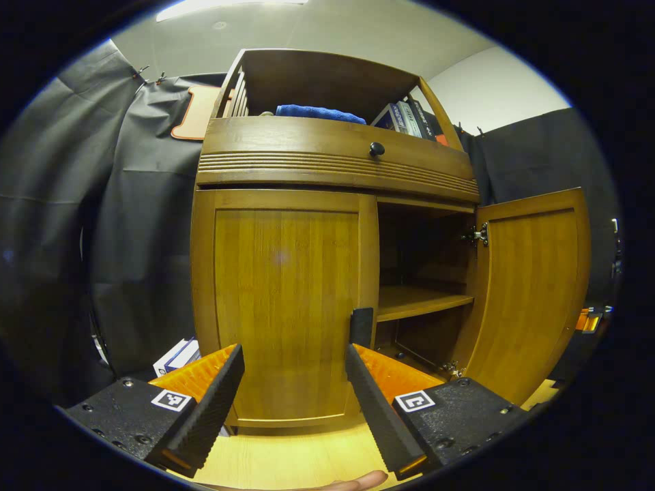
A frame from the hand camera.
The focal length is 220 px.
Operator: which of the shelf at (417, 299) and pixel (340, 213) does the camera see from farther away
Robot: shelf at (417, 299)
Operator: how far away is pixel (281, 219) from the camera in this shot
Use mm. Leave out the unit.
Robot: 284
Operator: Camera-to-dark handle at (361, 327) range in mm? Leave out the unit.
Robot: 271
Operator: In terms of distance to the camera, which is greater: pixel (217, 172) or the wooden shoe cabinet at (331, 170)?
Robot: wooden shoe cabinet at (331, 170)
